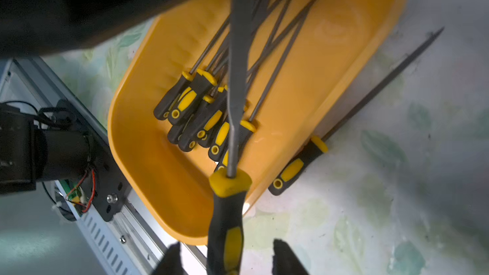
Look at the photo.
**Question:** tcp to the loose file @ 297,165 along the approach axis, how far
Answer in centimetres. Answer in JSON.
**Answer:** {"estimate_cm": 9.3}

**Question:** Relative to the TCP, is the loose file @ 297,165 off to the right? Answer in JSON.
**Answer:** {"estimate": true}

